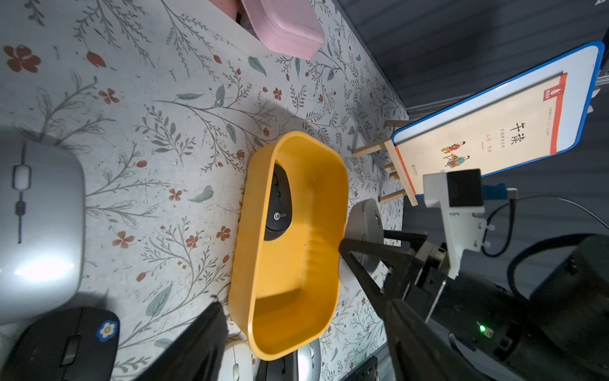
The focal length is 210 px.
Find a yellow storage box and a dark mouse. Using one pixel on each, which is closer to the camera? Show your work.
Yellow storage box: at (284, 281), depth ≈ 32.3 cm
Dark mouse: at (280, 197), depth ≈ 27.6 cm
Depths: 27.6 < 32.3
Closer: dark mouse
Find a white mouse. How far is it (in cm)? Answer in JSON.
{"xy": [235, 368], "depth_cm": 24.0}
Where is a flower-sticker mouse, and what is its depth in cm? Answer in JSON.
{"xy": [106, 331], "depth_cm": 16.4}
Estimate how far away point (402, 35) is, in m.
0.516
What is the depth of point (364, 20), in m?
0.495
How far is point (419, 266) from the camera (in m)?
0.183
